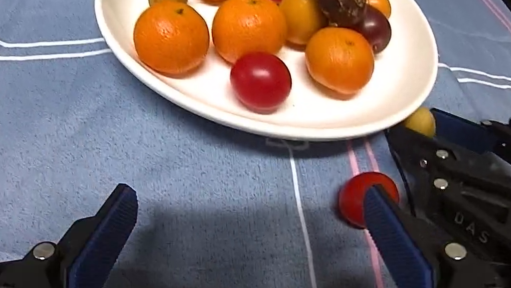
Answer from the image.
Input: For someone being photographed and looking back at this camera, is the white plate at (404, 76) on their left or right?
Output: Left
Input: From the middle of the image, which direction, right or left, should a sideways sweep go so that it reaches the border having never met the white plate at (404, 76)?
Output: Left
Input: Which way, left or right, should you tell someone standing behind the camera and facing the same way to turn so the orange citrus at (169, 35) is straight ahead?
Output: Left
